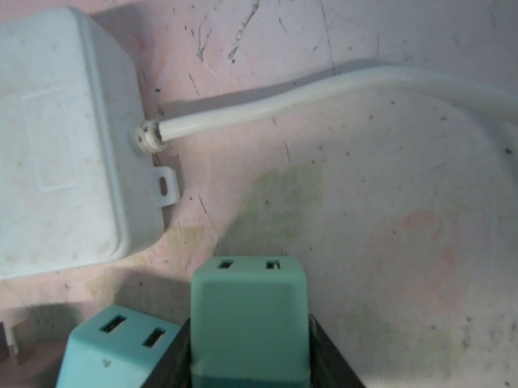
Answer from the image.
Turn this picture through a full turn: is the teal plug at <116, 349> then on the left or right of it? left
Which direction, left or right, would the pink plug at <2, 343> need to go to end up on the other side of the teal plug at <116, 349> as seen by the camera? right
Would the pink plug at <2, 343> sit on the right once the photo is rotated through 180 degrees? yes
